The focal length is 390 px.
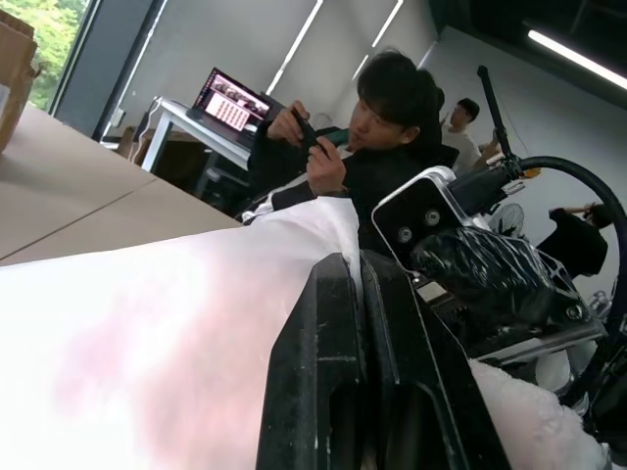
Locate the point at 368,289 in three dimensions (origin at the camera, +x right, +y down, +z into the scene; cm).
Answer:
(1.1, 1.1, 7.8)

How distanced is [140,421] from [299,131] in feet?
2.816

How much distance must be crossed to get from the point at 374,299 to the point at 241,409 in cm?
3.6

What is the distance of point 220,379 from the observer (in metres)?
0.081

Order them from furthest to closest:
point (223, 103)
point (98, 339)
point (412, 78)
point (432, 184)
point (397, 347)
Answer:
point (223, 103), point (412, 78), point (432, 184), point (98, 339), point (397, 347)

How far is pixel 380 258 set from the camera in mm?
89

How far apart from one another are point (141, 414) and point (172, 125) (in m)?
1.759

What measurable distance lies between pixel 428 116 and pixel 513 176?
86.6 cm

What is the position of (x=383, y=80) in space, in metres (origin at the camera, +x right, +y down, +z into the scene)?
(0.168, -0.379, 0.927)

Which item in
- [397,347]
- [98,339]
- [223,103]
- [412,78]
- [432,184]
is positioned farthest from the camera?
[223,103]

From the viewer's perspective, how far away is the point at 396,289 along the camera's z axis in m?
0.075

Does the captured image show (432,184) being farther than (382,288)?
Yes

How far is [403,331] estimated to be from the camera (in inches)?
2.52

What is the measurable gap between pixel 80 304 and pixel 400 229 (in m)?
0.122

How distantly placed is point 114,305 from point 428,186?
4.96 inches

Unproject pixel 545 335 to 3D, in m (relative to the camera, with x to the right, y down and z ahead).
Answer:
(0.079, 0.034, 0.131)

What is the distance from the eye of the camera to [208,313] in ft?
0.294

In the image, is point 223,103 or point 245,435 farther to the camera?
point 223,103

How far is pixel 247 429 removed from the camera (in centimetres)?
7.6

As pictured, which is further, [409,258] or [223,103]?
[223,103]

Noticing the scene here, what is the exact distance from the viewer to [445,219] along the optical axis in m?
0.157

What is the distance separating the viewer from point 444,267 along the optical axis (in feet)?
0.467

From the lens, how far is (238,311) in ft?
0.293
